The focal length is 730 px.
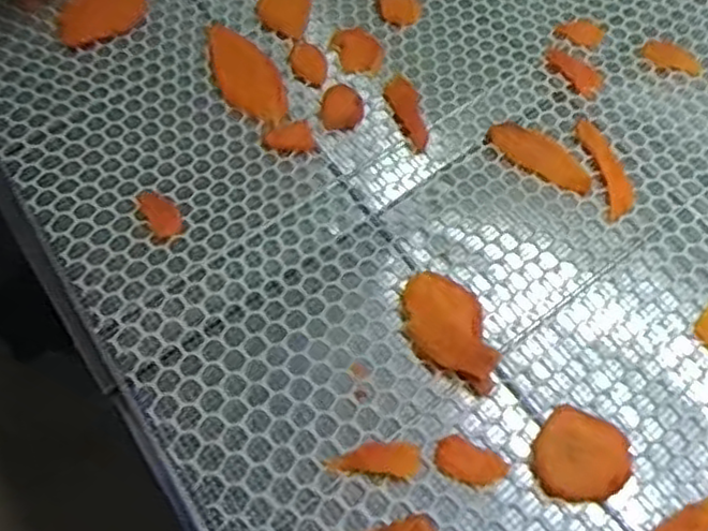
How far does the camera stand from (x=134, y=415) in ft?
2.203

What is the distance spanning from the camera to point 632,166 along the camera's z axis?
719 millimetres

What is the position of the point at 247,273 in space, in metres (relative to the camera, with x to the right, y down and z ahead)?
(-0.096, 0.004, 0.719)

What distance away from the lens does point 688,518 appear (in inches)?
22.79

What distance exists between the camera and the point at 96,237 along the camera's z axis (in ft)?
2.422

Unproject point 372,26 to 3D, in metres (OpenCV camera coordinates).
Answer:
(0.022, -0.284, 0.845)

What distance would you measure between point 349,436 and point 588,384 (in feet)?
0.694

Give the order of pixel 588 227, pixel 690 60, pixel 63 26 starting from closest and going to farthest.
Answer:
pixel 588 227, pixel 690 60, pixel 63 26

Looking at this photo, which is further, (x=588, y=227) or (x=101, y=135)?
(x=101, y=135)

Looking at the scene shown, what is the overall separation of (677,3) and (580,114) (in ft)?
0.702

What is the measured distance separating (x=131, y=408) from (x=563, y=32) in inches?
23.18

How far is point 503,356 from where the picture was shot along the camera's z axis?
653 mm

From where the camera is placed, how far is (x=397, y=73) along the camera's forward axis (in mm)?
807

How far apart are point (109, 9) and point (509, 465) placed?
657 mm

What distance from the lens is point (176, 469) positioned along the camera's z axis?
2.107 ft

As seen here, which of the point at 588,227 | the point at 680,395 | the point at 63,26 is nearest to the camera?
the point at 680,395

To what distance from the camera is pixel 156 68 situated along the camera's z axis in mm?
825

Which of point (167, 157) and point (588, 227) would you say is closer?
point (588, 227)

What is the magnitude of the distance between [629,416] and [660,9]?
19.34 inches

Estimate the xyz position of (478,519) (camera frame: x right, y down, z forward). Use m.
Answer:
(0.102, 0.199, 0.603)

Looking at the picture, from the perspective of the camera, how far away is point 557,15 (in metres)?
0.820

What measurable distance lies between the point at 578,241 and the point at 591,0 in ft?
1.093

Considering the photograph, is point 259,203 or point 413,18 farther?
point 413,18
